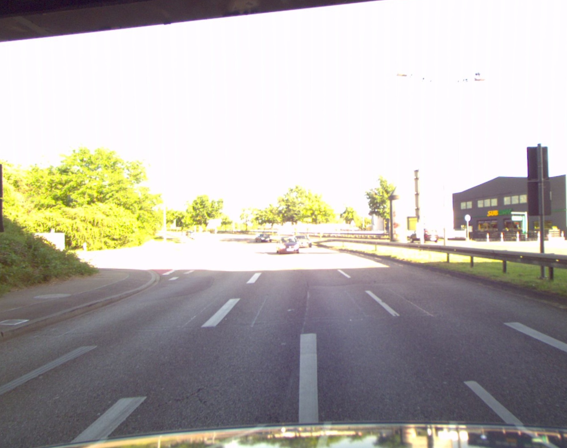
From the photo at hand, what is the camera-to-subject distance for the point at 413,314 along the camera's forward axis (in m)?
7.06

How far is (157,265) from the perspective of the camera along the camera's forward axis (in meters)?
23.0

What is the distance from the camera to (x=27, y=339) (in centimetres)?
717

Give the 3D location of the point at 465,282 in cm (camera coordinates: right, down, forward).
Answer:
(547, 172, 1043)

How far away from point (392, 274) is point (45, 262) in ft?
40.0

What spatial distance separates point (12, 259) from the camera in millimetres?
12798

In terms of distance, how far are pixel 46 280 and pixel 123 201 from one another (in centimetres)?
4416

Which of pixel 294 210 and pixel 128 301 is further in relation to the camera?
pixel 294 210

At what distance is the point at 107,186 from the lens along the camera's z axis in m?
55.6

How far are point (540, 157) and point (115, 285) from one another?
1362 centimetres

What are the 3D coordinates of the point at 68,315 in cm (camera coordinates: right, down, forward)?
(-449, 197, 854)

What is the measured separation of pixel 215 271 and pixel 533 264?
1411 cm

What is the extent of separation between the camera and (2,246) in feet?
39.6

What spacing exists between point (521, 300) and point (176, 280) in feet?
40.5

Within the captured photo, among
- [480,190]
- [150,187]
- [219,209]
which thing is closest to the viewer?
[480,190]

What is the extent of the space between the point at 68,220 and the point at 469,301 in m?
45.6

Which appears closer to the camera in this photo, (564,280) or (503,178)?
(564,280)

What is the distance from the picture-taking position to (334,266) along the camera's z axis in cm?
1807

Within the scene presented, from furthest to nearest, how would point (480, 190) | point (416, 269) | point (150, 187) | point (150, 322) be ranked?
point (150, 187) → point (480, 190) → point (416, 269) → point (150, 322)

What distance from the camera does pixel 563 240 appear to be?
3174 cm

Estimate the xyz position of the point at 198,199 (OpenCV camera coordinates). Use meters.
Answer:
(-12.04, -3.52, 57.91)

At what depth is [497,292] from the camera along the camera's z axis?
28.4 ft

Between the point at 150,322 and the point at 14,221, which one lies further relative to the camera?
the point at 14,221
